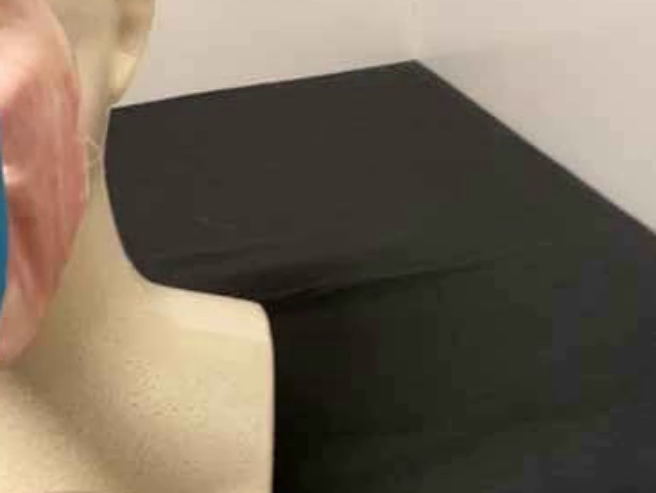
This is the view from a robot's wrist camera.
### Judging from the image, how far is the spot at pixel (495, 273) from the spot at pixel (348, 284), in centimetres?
9.4

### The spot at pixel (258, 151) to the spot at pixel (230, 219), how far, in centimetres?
13.7

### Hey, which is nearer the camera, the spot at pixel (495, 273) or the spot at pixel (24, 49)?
spot at pixel (24, 49)

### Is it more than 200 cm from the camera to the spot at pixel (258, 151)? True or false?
false

